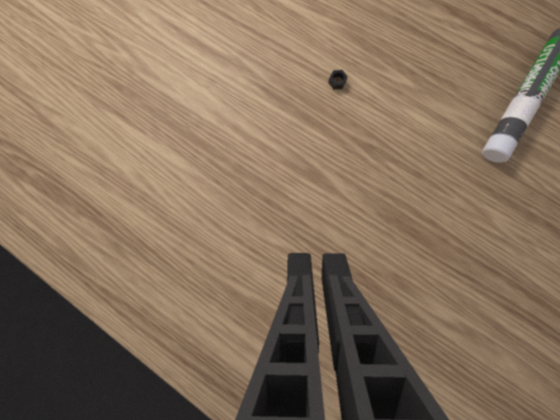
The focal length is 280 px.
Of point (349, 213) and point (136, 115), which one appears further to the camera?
point (136, 115)

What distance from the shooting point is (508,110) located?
0.209m

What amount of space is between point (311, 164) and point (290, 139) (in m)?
0.026

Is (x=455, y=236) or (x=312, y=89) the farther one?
(x=312, y=89)

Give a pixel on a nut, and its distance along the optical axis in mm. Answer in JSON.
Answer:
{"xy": [337, 75], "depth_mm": 229}

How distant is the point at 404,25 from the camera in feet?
0.770

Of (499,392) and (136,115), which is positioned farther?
(136,115)

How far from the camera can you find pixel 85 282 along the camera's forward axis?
22.2 centimetres

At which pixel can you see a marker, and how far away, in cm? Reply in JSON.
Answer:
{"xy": [530, 94], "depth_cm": 20.4}

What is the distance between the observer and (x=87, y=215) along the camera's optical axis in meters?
0.229

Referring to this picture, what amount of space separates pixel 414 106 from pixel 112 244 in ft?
0.858

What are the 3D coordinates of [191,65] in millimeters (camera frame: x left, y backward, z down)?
(75, -241, -122)

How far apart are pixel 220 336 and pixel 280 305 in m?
0.143

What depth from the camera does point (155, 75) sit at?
0.242 metres

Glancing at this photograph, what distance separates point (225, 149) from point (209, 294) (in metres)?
0.113

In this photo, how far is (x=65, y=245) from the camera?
227 millimetres

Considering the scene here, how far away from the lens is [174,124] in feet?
0.772

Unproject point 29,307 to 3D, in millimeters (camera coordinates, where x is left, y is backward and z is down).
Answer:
(788, -904, 308)

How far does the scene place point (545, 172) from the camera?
212 millimetres
